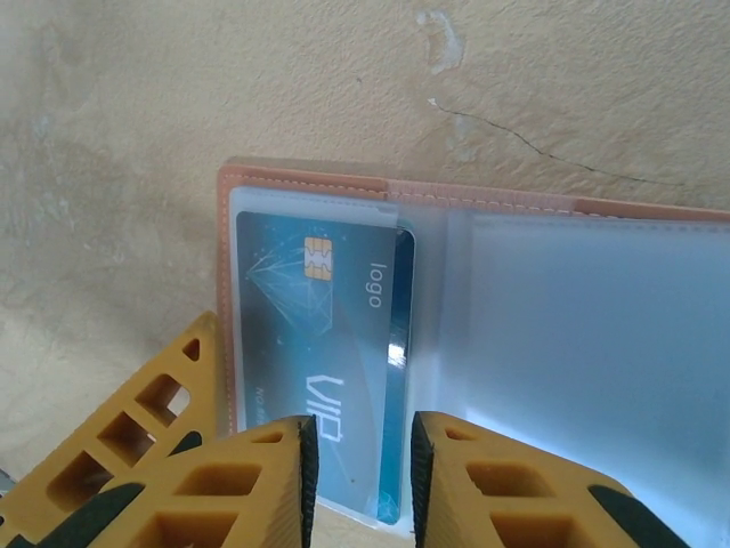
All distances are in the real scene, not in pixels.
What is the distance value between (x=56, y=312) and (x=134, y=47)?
0.132 metres

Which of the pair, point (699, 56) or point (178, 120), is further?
point (178, 120)

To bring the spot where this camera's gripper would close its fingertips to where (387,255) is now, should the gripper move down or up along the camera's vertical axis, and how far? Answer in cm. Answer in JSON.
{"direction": "up", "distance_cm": 3.8}

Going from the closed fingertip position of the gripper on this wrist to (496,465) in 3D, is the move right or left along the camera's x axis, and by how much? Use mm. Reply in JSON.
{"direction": "right", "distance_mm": 21}

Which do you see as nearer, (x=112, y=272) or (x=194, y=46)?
(x=194, y=46)

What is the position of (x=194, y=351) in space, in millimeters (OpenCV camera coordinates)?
(-46, 22, 124)

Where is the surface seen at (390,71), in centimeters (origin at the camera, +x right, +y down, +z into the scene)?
(0.7, -4.9, 11.0)

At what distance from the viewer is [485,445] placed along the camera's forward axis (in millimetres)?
75

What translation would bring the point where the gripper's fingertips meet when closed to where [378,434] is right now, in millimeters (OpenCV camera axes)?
(4, 11, 31)

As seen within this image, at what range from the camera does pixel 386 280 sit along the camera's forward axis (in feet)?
0.367

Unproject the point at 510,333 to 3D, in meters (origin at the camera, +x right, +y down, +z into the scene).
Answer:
(0.033, 0.014, 0.101)

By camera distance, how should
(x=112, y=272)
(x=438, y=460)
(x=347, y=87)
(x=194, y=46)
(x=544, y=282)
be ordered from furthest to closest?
(x=112, y=272) → (x=194, y=46) → (x=347, y=87) → (x=544, y=282) → (x=438, y=460)

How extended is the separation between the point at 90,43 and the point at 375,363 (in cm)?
15.1

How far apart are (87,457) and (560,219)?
117 mm

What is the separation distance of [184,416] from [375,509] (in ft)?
0.202

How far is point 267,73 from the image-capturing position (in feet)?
0.415

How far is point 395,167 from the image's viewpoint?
0.115 meters

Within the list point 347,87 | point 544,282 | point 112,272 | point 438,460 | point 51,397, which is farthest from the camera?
point 51,397

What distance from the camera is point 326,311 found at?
0.404ft

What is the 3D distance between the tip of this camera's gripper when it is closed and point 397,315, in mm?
31

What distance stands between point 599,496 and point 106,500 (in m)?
0.067

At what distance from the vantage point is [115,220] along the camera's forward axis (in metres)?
0.174

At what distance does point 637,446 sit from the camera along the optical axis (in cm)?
9.2

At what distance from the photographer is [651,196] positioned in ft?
0.295

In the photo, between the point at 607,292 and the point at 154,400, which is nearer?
the point at 607,292

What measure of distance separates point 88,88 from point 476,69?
14.3cm

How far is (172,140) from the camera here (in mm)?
150
